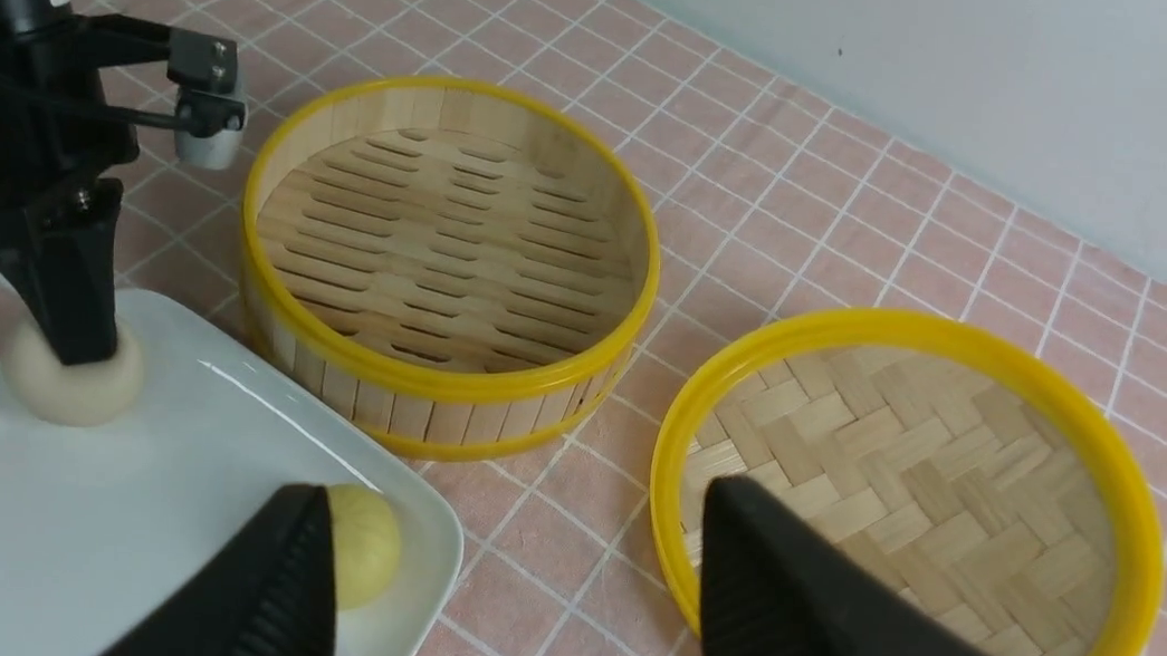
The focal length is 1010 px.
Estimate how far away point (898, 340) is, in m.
0.540
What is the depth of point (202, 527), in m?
0.469
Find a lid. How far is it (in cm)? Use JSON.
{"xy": [912, 433], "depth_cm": 52.4}
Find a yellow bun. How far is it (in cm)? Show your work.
Pixel: (366, 524)
Edges: (361, 486), (371, 600)
Apparent size = sqrt((371 - 361)**2 + (600 - 486)**2) = 114 px
Actual size ~ 4.9 cm
Depth = focal length * actual size / apparent size = 1010 * 4.9 / 114 = 43.4 cm
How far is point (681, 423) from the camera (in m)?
0.534
